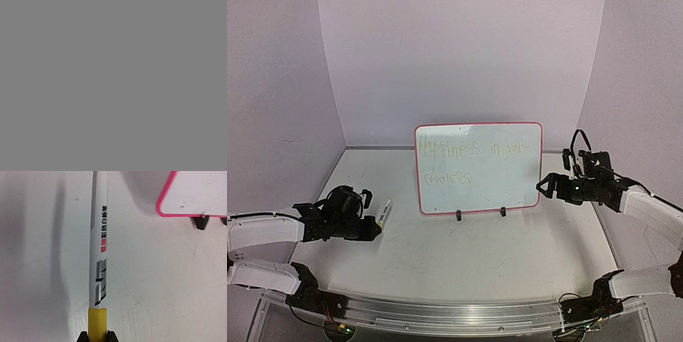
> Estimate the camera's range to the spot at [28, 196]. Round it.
16 cm
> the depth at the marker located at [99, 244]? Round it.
9 cm
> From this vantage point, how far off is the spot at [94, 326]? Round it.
8 cm
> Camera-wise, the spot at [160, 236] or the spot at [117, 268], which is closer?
The spot at [117, 268]
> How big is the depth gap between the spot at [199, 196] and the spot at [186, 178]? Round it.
4 cm
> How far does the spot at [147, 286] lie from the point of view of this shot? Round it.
20 cm
